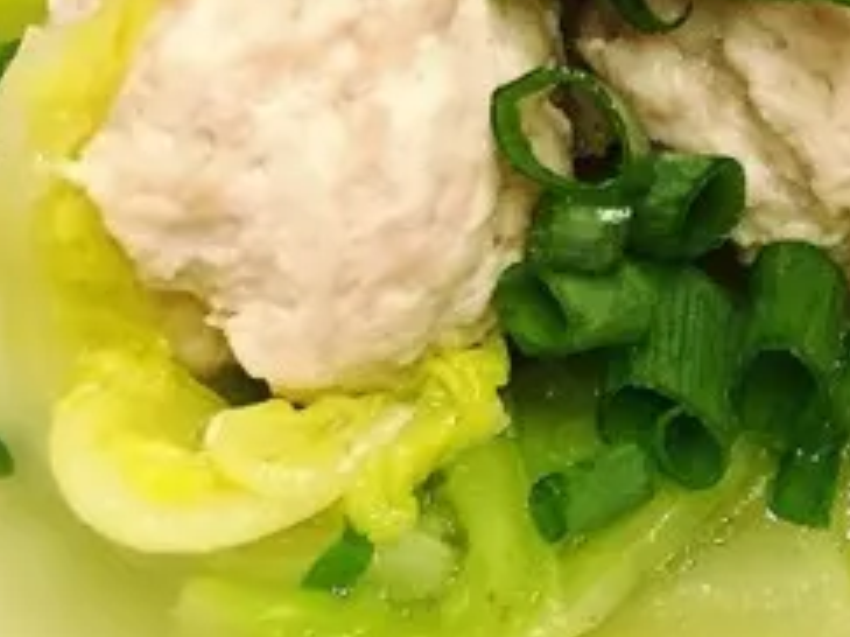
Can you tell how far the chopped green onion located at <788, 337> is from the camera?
28.4 centimeters
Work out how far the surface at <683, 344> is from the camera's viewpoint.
28.6 centimeters
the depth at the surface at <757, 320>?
28.8 centimeters
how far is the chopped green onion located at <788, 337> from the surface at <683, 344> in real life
0.8 centimeters
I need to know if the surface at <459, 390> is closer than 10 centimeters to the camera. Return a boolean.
False
